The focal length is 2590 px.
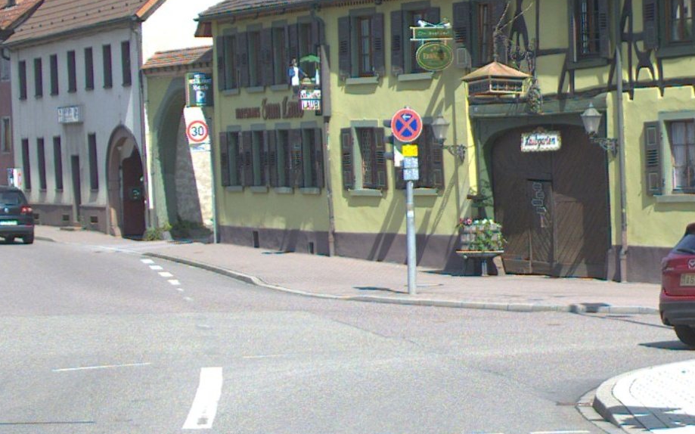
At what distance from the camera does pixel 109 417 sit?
23.2 m

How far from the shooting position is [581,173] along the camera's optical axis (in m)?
52.5

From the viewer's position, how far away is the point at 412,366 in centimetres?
3000

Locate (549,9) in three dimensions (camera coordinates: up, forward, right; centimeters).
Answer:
(421, 5286, 412)

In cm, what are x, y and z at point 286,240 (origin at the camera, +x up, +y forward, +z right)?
(-59, 6518, -154)

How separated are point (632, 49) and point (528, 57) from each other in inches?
124

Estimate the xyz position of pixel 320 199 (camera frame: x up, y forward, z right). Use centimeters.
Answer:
(41, 6262, -66)

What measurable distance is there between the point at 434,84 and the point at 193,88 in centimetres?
1622

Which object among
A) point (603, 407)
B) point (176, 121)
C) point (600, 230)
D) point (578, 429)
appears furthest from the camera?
point (176, 121)

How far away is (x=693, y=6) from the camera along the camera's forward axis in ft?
159

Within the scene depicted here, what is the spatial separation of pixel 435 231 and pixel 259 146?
11179 mm

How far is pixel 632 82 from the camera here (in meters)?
50.3

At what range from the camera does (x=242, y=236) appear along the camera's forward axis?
225ft

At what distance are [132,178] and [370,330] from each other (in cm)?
4138

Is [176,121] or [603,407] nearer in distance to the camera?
[603,407]

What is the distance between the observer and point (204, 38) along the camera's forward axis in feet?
243

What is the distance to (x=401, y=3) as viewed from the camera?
57761 mm

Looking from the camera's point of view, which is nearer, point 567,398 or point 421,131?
point 567,398

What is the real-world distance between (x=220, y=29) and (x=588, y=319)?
118ft

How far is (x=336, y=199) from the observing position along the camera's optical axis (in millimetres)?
61458

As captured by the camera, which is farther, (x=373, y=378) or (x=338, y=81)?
(x=338, y=81)

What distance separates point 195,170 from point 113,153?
7.12 m

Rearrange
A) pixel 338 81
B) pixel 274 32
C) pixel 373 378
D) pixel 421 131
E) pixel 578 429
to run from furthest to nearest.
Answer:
pixel 274 32 → pixel 338 81 → pixel 421 131 → pixel 373 378 → pixel 578 429
